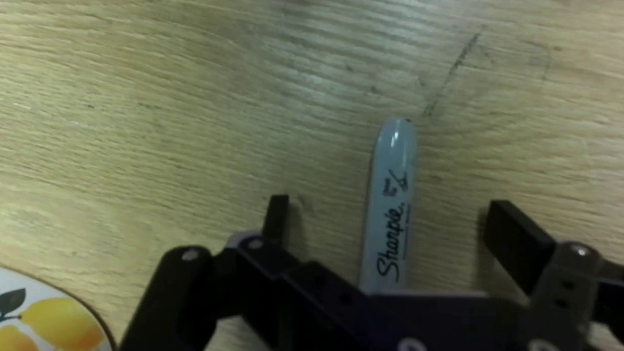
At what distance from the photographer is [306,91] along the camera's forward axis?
6.86 inches

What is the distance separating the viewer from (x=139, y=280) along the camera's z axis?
0.599ft

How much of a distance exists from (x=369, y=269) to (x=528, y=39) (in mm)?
124

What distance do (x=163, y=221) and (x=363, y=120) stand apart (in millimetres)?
109

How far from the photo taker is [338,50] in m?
0.17

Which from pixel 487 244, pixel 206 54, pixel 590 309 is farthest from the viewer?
pixel 206 54

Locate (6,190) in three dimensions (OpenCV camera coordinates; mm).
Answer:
(-157, 8, 189)

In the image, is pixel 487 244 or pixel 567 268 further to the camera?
pixel 487 244

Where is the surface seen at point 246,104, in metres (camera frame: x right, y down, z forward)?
(-0.031, -0.034, 0.177)

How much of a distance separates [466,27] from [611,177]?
9.1 cm

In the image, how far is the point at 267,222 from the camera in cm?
13.2

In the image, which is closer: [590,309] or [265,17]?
[590,309]

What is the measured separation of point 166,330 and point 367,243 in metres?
0.10

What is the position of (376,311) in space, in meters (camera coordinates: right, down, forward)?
(0.014, 0.029, 0.079)

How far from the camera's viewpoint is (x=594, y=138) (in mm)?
163

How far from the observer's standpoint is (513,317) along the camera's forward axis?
0.289ft

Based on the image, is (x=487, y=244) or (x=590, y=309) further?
(x=487, y=244)

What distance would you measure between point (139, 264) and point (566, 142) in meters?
0.21

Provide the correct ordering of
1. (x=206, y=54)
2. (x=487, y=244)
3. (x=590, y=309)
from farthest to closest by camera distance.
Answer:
(x=206, y=54), (x=487, y=244), (x=590, y=309)

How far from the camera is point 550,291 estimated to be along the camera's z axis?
3.50 inches

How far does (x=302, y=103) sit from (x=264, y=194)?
0.05 meters

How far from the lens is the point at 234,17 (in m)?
0.18

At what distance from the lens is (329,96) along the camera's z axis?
0.17 metres
